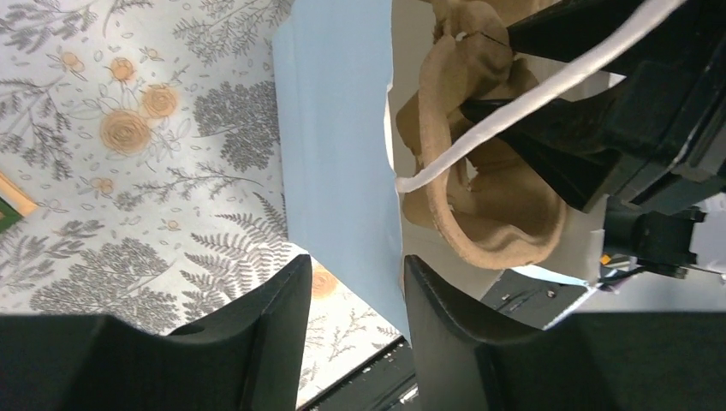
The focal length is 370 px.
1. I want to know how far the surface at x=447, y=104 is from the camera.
0.166 meters
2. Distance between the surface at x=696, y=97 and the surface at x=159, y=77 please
0.382 meters
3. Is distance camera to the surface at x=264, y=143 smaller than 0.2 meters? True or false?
false
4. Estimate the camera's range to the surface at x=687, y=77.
0.083 meters
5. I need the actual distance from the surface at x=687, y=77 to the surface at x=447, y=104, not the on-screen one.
0.093 meters
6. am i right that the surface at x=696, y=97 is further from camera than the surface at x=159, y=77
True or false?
false
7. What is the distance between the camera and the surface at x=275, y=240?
0.388 meters
